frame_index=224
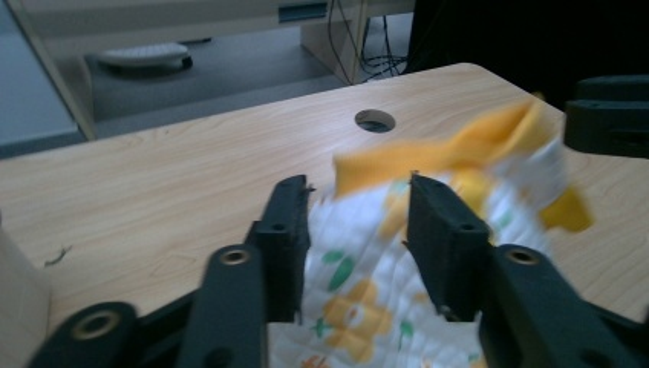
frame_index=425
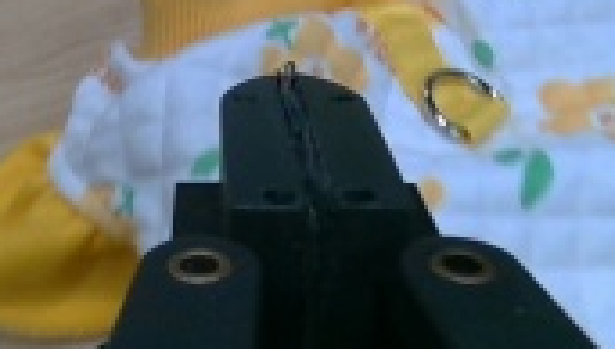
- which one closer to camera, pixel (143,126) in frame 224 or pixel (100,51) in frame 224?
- Pixel (100,51) in frame 224.
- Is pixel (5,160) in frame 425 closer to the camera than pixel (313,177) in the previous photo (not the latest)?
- Yes.
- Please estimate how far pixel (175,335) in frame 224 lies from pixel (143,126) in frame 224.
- About 145.4 cm.
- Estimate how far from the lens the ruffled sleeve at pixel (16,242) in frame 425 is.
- About 17.2 cm.
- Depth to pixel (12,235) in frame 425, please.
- About 17.3 cm.
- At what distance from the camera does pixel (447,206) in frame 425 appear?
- About 17.7 cm.
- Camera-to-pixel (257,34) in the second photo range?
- About 18.8 cm.
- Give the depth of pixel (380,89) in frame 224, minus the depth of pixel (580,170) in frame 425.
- 27.3 cm.
